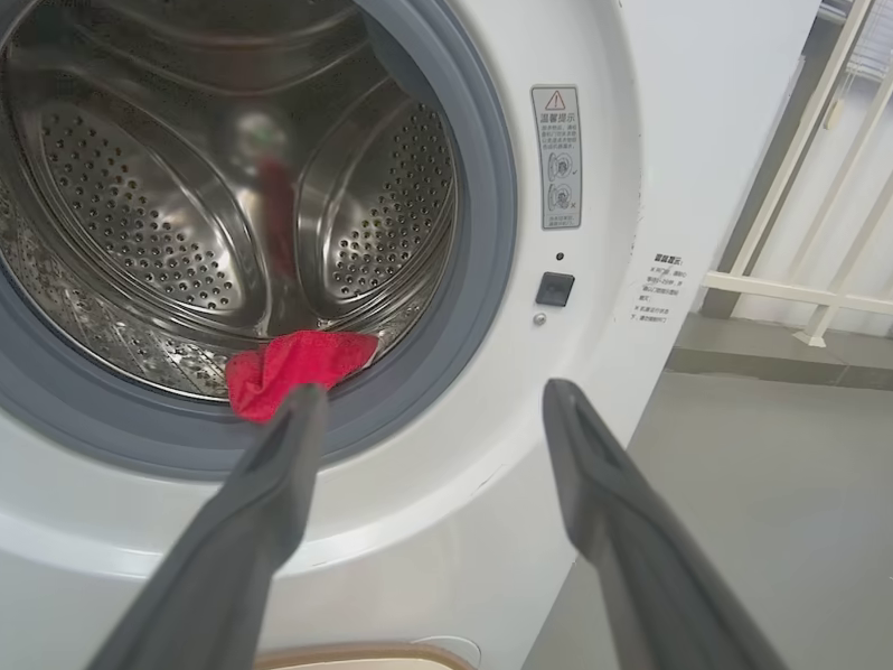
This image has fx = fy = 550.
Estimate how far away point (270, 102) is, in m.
0.586
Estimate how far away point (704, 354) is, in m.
1.490
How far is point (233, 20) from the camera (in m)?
0.535
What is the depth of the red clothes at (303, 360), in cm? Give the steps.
Physical size ~ 10.3 cm
Endpoints: (229, 399), (356, 333)
Size in pixels = sqrt((356 - 229)**2 + (399 - 333)**2) = 143 px
Depth = focal length * physical size / size in pixels = 550 * 10.3 / 143 = 39.6 cm
